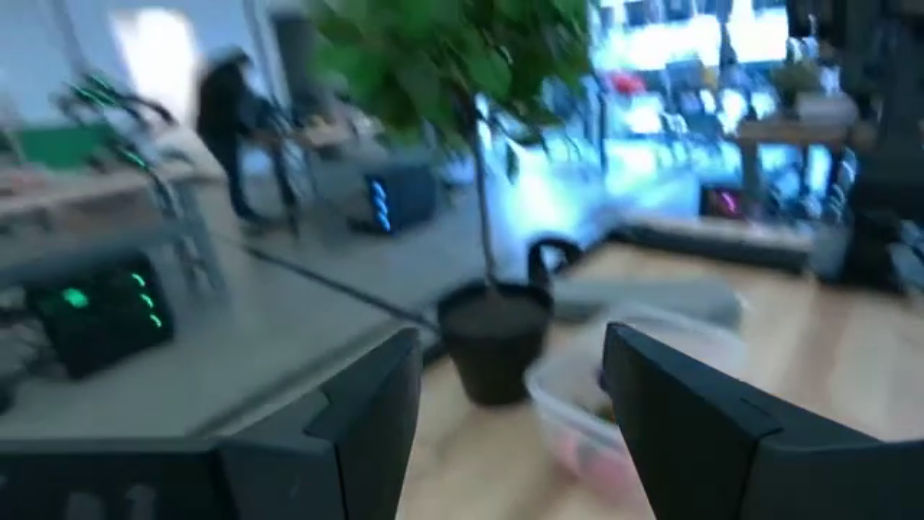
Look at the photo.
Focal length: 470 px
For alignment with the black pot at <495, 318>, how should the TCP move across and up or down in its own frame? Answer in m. You'd move 0.019m right and 0.161m down.
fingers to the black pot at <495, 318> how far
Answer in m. It measures 0.374m.
